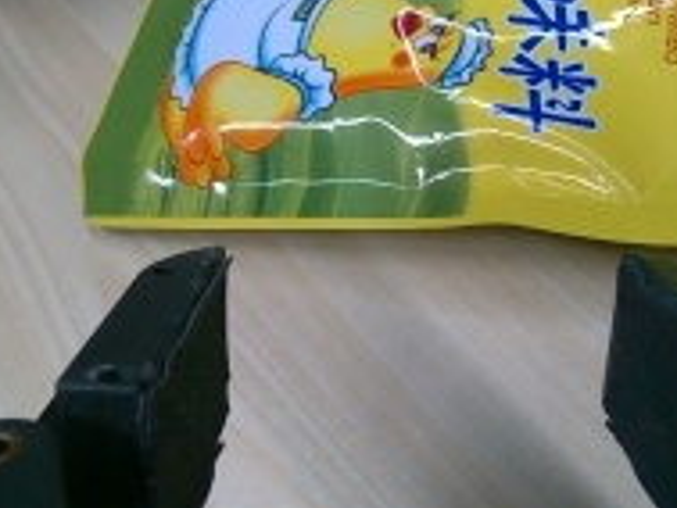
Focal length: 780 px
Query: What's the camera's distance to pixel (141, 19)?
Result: 22 centimeters
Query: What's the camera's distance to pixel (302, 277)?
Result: 17 centimeters
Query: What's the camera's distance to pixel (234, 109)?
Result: 17 centimeters
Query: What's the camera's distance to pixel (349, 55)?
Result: 17 centimeters
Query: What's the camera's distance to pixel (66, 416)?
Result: 7 centimeters
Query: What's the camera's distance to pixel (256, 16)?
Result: 18 centimeters
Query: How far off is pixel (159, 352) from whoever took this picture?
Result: 8 centimeters
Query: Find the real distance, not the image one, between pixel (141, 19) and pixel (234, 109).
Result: 6 centimeters
